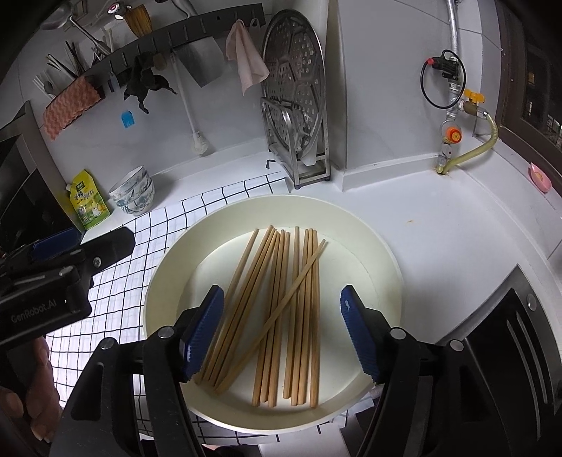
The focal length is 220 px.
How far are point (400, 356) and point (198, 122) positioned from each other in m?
0.602

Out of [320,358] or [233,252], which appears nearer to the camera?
[320,358]

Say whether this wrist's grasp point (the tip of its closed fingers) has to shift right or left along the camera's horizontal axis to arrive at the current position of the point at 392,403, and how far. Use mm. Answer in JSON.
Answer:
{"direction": "right", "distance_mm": 32}

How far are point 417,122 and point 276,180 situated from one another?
34.0cm

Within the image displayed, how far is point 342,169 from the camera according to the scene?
15.81 inches

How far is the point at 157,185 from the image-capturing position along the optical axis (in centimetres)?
54.6

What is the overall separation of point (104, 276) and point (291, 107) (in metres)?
0.528

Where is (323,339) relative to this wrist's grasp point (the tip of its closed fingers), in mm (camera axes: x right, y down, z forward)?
(45, 74, 89)

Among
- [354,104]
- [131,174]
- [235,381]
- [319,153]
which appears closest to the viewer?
[235,381]

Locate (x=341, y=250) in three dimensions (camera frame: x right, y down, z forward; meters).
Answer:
(0.084, 0.015, 0.295)

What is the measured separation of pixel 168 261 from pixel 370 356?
0.267m

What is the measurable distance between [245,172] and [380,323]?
50.5 centimetres

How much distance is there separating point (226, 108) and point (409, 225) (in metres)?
0.506

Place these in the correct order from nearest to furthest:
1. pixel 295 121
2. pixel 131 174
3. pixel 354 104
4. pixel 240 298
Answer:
pixel 240 298
pixel 354 104
pixel 295 121
pixel 131 174

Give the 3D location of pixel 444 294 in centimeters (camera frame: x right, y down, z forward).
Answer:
(23.8, 7.9, 24.2)

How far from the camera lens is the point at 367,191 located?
1.343ft

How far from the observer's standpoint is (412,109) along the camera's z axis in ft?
1.068

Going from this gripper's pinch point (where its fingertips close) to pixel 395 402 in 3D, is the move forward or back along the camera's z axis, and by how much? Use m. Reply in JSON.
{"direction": "back", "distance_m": 0.084}

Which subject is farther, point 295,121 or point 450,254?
point 295,121

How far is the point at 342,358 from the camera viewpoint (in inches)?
7.86

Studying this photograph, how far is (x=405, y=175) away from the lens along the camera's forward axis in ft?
1.416

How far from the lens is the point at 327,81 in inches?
11.64

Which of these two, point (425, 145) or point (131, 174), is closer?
point (425, 145)

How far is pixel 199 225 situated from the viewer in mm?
292

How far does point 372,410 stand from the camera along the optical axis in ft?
0.552

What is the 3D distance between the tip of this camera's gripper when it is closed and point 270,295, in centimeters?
14.1

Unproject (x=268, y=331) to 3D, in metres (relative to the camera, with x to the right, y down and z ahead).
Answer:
(-0.016, 0.105, 0.232)
